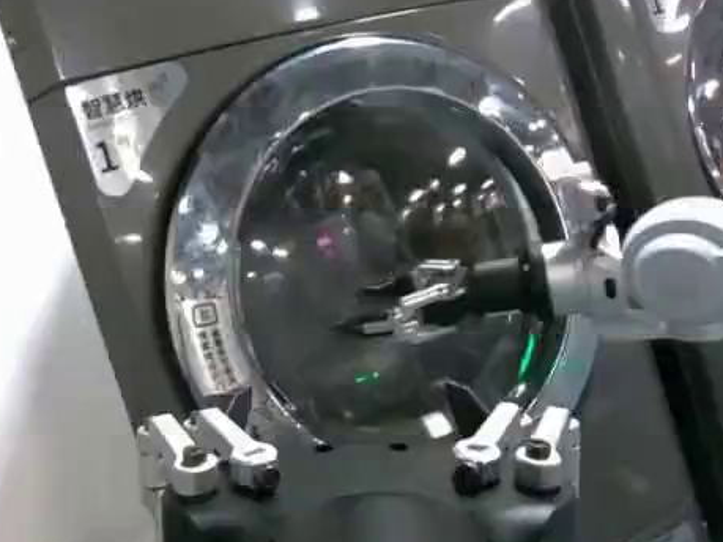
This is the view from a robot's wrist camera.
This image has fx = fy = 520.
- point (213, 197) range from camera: 51 cm
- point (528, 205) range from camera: 62 cm
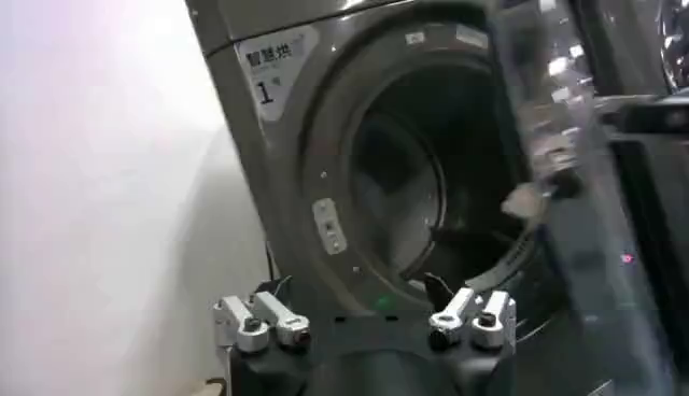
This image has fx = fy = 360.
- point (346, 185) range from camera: 55 cm
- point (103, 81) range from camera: 114 cm
